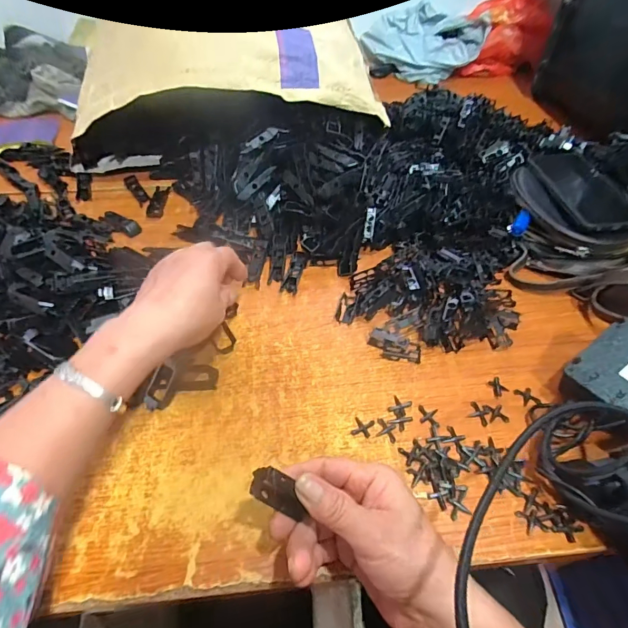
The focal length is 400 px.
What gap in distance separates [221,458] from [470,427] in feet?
0.73

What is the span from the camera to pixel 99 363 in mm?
269

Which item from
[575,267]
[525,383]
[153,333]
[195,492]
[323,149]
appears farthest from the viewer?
[323,149]

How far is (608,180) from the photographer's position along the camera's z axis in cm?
54.2

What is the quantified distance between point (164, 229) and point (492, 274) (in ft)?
1.38

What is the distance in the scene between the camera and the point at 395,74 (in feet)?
2.91

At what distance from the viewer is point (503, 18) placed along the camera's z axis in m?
0.89

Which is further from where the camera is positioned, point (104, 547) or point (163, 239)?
point (163, 239)

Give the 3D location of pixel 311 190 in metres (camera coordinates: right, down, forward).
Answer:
(-0.004, -0.158, 0.518)

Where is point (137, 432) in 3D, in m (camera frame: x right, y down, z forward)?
(-0.157, 0.105, 0.358)

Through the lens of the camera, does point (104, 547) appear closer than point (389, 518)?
No

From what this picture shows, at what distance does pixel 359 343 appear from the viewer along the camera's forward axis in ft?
1.41

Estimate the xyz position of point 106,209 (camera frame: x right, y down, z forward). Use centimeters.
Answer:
(-29.1, -14.7, 56.2)

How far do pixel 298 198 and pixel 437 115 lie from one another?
0.27m

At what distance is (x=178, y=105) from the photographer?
1.885 ft

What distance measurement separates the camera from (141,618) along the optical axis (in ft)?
1.53

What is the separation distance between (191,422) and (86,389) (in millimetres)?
123

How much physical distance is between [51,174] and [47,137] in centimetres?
11.9

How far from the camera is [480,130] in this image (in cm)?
61.9

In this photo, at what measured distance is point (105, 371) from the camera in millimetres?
268

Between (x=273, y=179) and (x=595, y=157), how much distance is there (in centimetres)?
44.2

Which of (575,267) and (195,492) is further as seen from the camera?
(575,267)

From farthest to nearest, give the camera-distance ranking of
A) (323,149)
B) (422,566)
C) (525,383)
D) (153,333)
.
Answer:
(323,149) > (525,383) > (153,333) > (422,566)
